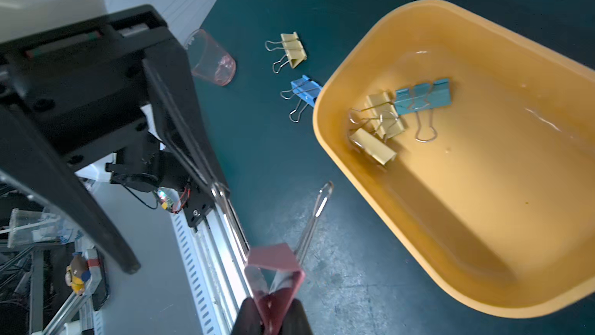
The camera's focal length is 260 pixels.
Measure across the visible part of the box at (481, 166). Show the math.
True size ≈ 19.5 cm
Endpoints: (430, 276), (539, 45)
Apparent size = √((539 - 430)² + (276 - 45)²) = 255 px
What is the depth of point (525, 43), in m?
0.214
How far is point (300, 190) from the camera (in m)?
0.365
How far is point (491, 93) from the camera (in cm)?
25.5
